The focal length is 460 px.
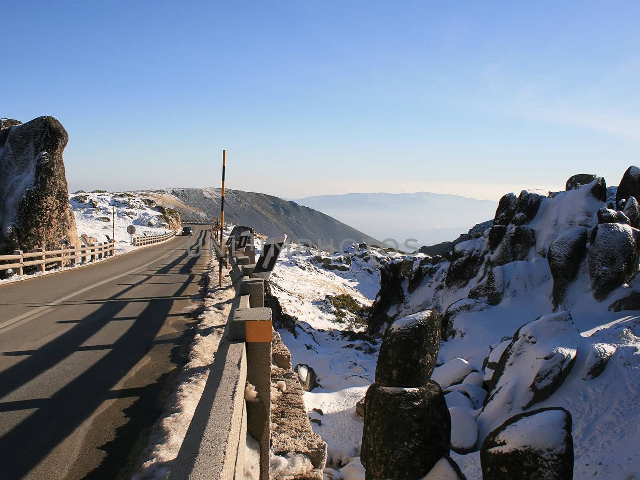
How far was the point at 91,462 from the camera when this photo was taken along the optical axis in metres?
3.78

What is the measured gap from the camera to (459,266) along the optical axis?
19.1m

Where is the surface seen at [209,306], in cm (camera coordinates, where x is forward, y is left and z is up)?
(1068, 263, -158)

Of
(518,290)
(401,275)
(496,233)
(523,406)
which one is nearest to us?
(523,406)

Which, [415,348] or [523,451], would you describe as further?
[415,348]

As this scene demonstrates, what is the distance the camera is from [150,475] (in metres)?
3.47

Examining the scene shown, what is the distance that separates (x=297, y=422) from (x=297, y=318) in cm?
1432

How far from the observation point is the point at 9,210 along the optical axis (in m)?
19.2

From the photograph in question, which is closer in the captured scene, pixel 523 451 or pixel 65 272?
pixel 523 451

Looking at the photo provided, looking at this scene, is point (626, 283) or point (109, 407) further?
point (626, 283)

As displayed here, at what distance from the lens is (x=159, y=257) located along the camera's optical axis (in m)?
27.5

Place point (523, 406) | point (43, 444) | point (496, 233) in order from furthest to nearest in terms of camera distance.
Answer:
point (496, 233) > point (523, 406) > point (43, 444)

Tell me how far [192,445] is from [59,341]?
6366 mm

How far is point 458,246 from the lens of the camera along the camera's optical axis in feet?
66.6

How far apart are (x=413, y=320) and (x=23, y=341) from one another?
665 cm

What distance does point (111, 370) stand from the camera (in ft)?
20.1

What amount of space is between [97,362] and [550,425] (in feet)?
19.4

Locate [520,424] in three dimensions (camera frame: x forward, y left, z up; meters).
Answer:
(2.78, -1.20, -1.11)

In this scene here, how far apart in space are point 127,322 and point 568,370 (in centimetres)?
784

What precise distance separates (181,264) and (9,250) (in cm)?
757

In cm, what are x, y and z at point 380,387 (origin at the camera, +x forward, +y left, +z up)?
(359, -47, -116)

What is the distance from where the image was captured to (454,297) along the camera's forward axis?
60.2 ft

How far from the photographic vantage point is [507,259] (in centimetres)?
1648
